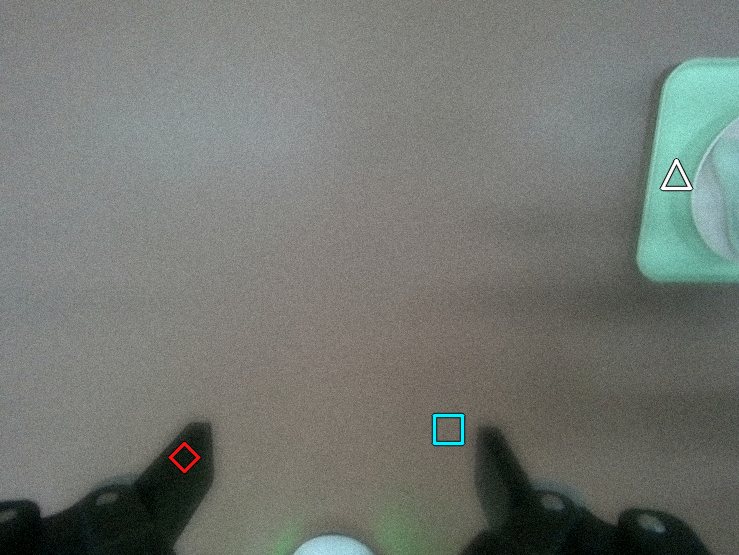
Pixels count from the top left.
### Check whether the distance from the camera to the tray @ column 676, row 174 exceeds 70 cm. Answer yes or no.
no

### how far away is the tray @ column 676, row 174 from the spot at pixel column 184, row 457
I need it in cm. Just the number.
63.2

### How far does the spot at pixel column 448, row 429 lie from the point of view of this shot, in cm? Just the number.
64.9

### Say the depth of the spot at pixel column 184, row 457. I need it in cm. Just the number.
13.1

